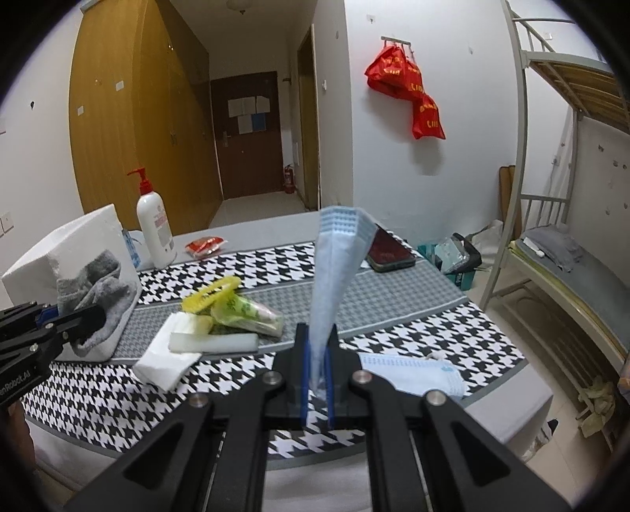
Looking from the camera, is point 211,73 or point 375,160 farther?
point 211,73

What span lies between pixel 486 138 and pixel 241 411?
206.1 cm

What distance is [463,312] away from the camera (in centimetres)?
26.6

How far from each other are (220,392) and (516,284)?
178.4cm

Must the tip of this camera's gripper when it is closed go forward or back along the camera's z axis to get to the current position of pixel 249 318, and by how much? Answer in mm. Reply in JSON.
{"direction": "forward", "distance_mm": 116}

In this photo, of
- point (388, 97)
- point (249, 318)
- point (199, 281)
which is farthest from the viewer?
point (388, 97)

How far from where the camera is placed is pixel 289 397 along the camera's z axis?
0.073 meters

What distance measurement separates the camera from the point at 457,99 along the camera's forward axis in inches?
43.69

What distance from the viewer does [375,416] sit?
0.060 metres

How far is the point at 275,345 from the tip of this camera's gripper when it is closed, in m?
0.137

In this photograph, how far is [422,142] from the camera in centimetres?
124.8

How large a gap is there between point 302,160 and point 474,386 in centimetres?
285.7

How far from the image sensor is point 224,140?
318.4 centimetres

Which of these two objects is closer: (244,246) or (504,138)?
(244,246)

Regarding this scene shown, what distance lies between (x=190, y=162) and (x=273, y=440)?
2.581m

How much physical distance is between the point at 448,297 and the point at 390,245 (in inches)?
5.67

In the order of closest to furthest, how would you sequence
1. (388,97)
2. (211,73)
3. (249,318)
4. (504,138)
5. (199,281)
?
(249,318) < (199,281) < (388,97) < (504,138) < (211,73)

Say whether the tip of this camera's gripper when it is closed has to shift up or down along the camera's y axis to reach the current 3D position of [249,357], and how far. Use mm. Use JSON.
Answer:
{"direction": "down", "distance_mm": 58}

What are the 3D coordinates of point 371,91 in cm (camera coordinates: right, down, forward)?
(31.1, -97.8, 104.6)

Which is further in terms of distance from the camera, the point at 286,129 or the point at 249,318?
the point at 286,129

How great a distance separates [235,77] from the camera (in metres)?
2.676

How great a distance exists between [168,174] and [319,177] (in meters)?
1.303

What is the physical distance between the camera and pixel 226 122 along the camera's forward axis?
9.971ft

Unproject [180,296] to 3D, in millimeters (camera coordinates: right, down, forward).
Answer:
(-209, 44, 329)

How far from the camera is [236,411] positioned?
0.062 m

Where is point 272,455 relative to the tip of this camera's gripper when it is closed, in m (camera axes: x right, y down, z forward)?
(-0.035, 0.112, 0.017)

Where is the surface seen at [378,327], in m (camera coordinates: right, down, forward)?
(0.072, 0.068, 0.264)
